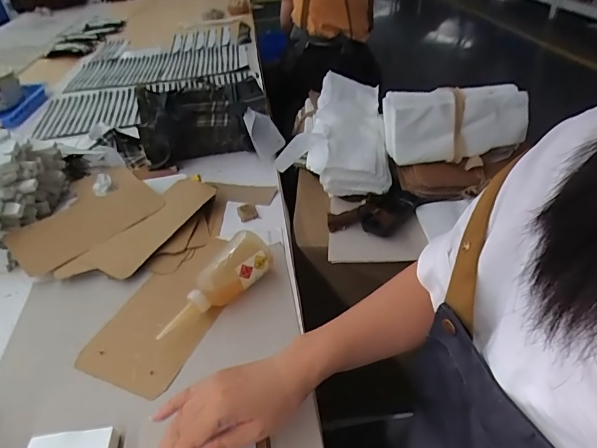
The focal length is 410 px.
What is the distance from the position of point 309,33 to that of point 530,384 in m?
1.700

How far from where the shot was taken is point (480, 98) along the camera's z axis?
68.1cm

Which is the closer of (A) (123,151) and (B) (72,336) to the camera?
(B) (72,336)

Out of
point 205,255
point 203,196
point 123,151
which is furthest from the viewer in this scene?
point 123,151

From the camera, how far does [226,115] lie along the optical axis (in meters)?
0.799

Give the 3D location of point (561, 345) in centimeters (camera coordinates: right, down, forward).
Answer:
(14.1, 6.5, 22.3)

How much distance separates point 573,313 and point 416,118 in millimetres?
518

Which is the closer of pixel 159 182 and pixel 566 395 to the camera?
pixel 566 395

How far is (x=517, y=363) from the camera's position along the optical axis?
258 millimetres

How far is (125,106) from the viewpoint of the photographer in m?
1.245

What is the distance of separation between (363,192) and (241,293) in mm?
287

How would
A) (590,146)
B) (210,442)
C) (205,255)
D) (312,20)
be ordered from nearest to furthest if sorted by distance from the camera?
(590,146)
(210,442)
(205,255)
(312,20)

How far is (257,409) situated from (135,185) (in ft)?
1.626

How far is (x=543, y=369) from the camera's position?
23.4 centimetres

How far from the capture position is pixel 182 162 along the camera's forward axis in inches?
32.89

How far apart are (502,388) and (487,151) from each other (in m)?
0.513

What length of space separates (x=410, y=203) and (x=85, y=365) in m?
0.519

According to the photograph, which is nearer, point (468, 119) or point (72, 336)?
point (72, 336)

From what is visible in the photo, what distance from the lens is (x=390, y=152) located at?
722 mm

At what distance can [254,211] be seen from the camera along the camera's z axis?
69.4cm

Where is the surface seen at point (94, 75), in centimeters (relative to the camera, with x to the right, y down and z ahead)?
(-75.2, -54.9, 152.9)

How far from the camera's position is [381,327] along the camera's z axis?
0.433m

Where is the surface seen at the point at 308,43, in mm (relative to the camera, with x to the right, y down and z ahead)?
(41, -773, 1777)
